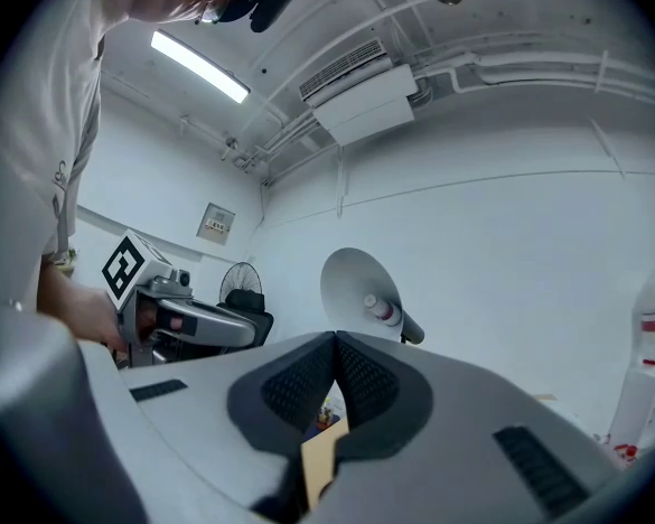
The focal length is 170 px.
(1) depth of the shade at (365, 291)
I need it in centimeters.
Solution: About 28.9 centimeters from the camera.
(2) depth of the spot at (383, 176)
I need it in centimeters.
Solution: About 144.0 centimeters from the camera.
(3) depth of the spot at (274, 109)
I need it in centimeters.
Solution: About 155.4 centimeters from the camera.
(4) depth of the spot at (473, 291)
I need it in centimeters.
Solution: About 79.5 centimeters from the camera.
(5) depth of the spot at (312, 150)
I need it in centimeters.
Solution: About 217.3 centimeters from the camera.
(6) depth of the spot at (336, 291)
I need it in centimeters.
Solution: About 29.2 centimeters from the camera.
